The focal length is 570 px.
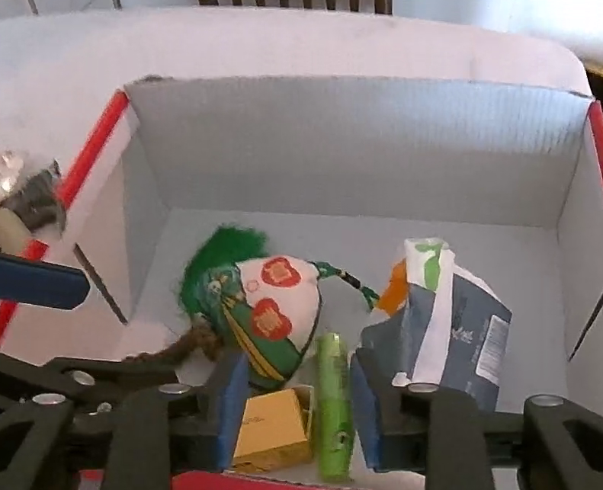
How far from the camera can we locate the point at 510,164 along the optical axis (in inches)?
12.66

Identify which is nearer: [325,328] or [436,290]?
[436,290]

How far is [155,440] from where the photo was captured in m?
0.079

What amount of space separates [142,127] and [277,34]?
0.246 metres

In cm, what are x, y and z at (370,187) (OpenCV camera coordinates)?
(4.4, -3.6, 36.0)

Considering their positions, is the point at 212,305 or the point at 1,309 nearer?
the point at 1,309

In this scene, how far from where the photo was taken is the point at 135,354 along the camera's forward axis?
0.334 m

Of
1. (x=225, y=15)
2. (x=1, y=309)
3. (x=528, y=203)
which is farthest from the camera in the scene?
(x=225, y=15)

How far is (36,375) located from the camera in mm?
142

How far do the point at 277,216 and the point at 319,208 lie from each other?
29mm

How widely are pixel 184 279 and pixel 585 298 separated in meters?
0.240

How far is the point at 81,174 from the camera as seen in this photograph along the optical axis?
0.291 meters

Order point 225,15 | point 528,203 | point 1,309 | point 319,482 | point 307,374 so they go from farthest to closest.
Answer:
point 225,15
point 528,203
point 307,374
point 319,482
point 1,309

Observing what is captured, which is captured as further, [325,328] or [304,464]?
[325,328]

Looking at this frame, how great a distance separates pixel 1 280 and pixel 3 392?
69mm

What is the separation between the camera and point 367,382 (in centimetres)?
11.4

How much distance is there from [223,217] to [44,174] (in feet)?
0.510

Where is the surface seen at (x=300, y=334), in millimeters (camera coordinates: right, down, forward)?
(0, 47, 295)

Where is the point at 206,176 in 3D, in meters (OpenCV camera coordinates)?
(-0.064, -0.046, 0.376)

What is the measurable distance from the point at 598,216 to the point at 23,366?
255mm

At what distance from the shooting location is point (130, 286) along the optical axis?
1.154 ft

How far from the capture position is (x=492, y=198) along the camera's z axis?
1.130ft

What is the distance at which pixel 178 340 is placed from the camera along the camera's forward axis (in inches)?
12.80
